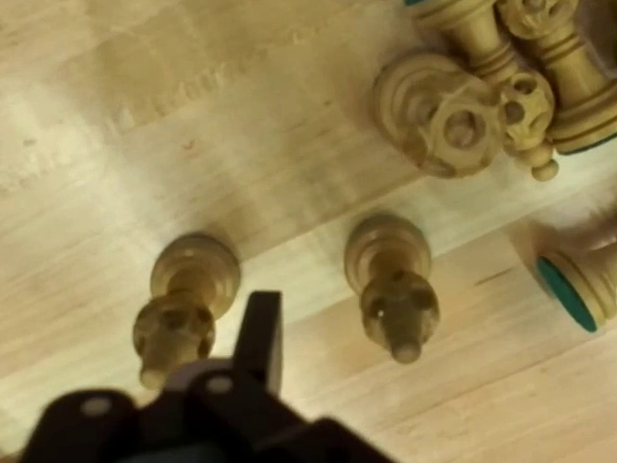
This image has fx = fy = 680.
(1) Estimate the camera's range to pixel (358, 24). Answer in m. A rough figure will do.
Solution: Around 0.20 m.
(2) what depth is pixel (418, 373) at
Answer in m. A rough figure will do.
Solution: Around 0.23 m.
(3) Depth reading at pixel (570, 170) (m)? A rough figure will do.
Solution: Around 0.21 m.
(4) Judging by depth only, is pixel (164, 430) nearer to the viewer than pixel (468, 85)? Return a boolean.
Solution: True
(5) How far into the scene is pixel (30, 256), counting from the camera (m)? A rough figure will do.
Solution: Around 0.22 m.
